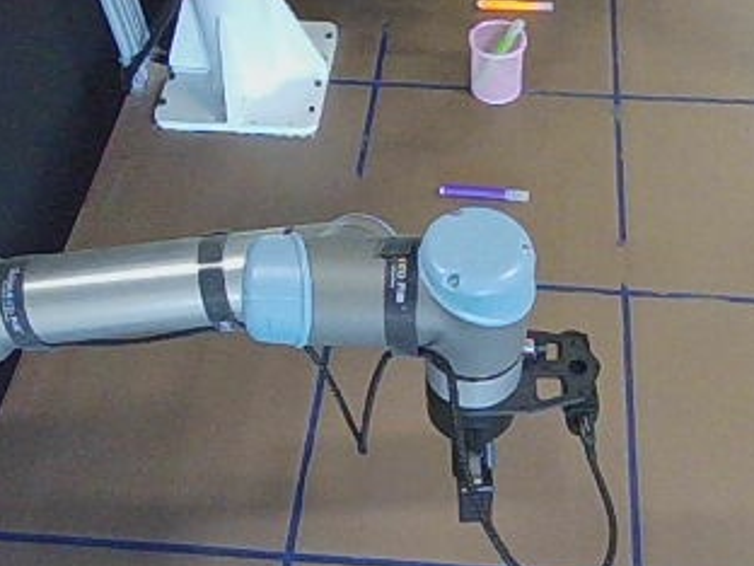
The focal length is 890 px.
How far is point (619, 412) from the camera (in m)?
1.13
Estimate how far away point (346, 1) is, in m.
1.61
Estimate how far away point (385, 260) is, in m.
0.59
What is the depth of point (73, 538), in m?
1.04
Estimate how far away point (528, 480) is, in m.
1.08
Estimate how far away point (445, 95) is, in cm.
146.5
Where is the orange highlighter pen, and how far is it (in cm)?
(486, 3), 160.4 cm
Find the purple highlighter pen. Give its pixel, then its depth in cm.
(508, 194), 133.5 cm
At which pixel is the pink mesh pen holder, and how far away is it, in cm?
(496, 59), 138.2 cm
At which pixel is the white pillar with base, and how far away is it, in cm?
(242, 61), 138.3 cm
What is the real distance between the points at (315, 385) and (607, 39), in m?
0.82
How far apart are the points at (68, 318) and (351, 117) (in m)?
0.80
